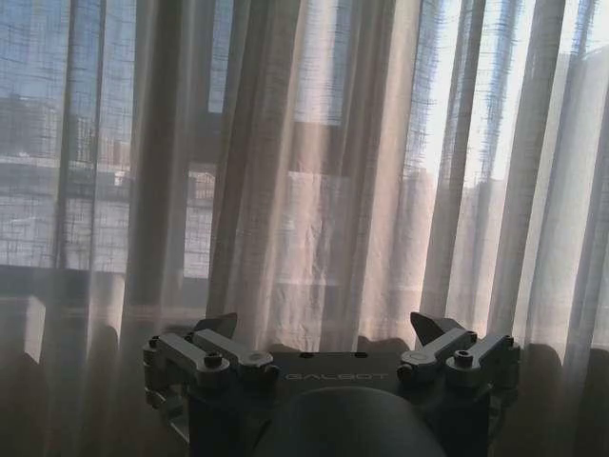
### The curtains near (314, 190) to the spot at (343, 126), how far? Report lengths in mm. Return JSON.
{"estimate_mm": 154}

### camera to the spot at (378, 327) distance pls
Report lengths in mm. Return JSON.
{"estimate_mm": 889}

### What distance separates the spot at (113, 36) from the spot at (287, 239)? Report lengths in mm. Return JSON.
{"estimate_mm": 541}

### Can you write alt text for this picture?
A dark robotic gripper in front of sheer, sunlit curtains.

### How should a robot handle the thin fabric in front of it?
Grip it lightly and pull it slowly sideways so that it doesn't snag or tear.

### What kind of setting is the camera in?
It's indoors, facing a large window with buildings visible outside.

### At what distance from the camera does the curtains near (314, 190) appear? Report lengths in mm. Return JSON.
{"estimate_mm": 832}

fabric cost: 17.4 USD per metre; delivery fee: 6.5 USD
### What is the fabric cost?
17.4 USD per metre

